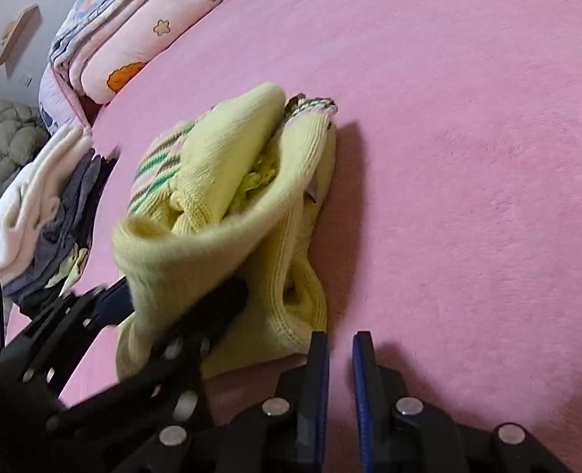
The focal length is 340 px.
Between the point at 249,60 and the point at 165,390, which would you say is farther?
the point at 249,60

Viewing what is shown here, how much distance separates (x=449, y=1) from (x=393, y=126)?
179mm

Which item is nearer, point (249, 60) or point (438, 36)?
point (438, 36)

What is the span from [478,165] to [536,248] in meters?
0.051

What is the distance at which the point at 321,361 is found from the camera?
10.2 cm

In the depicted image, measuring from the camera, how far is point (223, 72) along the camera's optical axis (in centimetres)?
43.5

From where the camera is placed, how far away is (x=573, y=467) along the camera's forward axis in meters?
0.056

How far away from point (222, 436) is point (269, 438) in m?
0.012

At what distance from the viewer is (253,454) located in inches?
2.38

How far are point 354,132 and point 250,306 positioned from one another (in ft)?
0.408

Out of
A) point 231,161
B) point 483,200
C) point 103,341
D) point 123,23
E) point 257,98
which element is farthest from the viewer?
point 123,23

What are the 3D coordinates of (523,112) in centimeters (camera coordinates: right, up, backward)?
(11.6, 6.7, -13.2)

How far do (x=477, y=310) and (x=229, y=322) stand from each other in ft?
0.343

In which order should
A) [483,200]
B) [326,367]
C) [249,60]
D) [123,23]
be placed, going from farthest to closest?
[123,23] → [249,60] → [483,200] → [326,367]

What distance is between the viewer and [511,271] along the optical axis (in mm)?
105

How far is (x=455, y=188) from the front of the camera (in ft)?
0.451

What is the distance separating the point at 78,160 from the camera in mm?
488

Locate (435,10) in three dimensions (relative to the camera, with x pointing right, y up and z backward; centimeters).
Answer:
(12.0, 20.7, -22.9)

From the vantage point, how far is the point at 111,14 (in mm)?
854

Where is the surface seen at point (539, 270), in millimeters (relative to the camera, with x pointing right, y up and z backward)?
(91, -12, -98)

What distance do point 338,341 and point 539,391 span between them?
0.085 metres

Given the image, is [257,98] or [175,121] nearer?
[257,98]

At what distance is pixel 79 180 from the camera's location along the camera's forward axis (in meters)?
0.485
